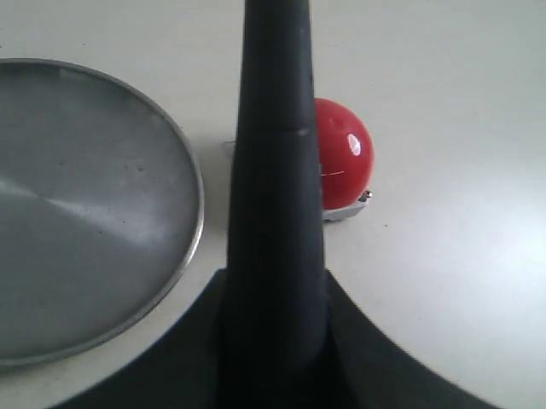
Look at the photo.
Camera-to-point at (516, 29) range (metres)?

0.62

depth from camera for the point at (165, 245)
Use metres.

0.28

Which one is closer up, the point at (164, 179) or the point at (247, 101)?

point at (247, 101)

